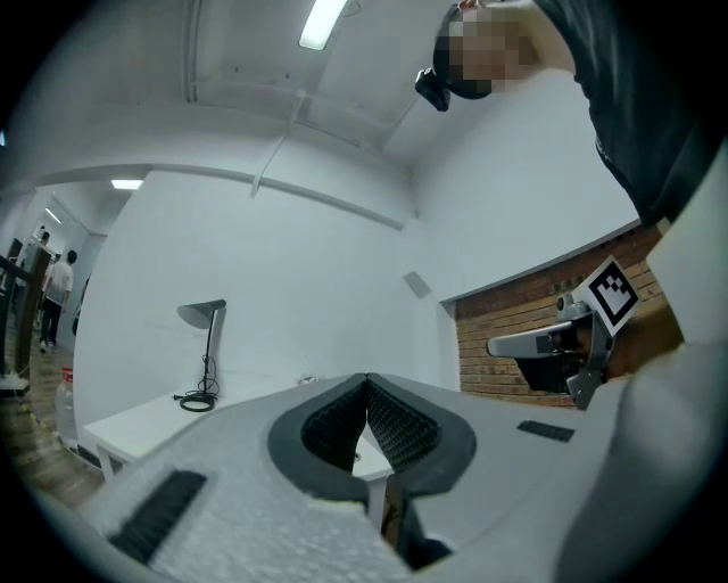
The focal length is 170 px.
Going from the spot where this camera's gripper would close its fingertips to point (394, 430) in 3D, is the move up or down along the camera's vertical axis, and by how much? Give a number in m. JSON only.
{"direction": "down", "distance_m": 0.023}

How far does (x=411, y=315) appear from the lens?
1.293m

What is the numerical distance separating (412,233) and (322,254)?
2.639ft

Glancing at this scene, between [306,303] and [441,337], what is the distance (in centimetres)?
95.7

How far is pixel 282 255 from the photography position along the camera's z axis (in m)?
0.990

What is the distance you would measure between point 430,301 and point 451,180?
113.1cm

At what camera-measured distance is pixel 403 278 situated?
1.375 metres

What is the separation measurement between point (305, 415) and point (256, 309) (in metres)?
0.955

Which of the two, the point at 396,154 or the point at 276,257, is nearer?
the point at 276,257

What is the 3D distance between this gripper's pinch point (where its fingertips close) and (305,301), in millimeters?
933

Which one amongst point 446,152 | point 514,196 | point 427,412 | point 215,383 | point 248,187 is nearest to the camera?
point 427,412

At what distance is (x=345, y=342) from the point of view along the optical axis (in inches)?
39.49

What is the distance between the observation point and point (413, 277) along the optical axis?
1296 mm

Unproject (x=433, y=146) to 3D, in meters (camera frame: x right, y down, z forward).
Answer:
(0.819, -1.720, 1.597)

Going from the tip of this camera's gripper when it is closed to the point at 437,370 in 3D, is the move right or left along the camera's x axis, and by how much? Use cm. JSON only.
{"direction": "right", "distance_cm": 49.2}

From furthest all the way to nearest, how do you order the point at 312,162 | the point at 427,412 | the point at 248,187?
the point at 312,162 → the point at 248,187 → the point at 427,412

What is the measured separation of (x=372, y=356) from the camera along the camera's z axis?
1.048 meters

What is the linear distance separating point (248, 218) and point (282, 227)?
23.9 cm

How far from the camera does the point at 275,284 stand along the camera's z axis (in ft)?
3.025

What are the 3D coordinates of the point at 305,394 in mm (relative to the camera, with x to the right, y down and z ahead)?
(-31, 54, 79)

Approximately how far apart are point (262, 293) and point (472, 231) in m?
1.431

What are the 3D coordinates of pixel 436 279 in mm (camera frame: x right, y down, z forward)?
(564, -90, 1295)

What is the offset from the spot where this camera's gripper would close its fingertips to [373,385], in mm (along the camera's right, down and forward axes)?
(-3, 4, -14)

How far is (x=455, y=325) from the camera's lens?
4.084 ft

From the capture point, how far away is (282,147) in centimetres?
119.1

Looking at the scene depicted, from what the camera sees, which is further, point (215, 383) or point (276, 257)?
point (276, 257)

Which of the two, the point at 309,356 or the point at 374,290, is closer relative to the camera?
the point at 309,356
